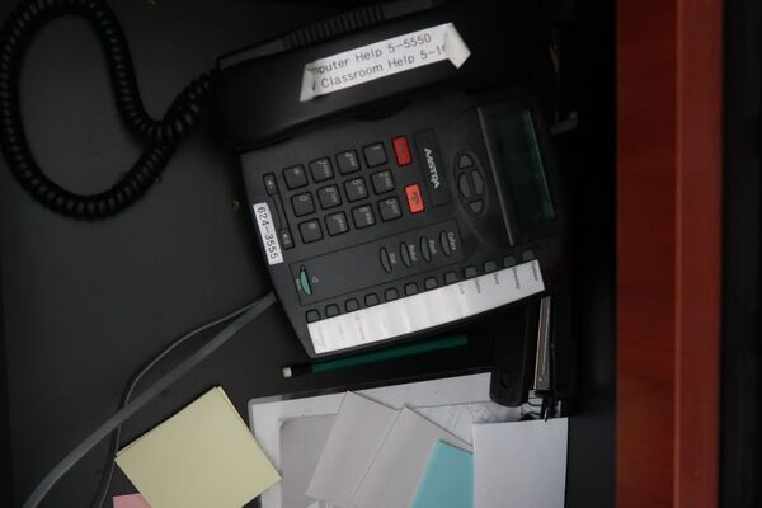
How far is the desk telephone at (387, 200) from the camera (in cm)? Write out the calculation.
Opposite edges: (245, 191), (550, 89)
Physical size across the view ≈ 26.7 cm
Apparent size = √((550 - 245)² + (191 - 89)²) = 322 px
Focal length ≈ 710 px
Distance = focal length × physical size / apparent size = 710 × 26.7 / 322 = 58.9 cm
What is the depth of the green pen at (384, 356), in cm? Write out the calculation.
Opposite edges: (281, 372), (468, 337)
Physical size across the view ≈ 17.6 cm
Apparent size = √((468 - 281)² + (372 - 337)²) = 190 px
Distance = focal length × physical size / apparent size = 710 × 17.6 / 190 = 65.8 cm
